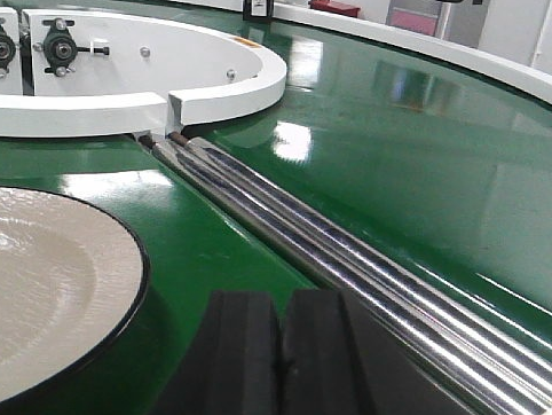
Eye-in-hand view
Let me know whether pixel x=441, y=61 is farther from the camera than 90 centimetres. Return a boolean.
true

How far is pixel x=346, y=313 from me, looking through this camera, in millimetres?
about 105 millimetres

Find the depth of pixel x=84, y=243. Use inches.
about 14 inches

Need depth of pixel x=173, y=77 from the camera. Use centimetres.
about 107 centimetres

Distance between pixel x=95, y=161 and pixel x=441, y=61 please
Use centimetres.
about 90 centimetres

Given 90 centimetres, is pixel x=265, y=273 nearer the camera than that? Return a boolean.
true

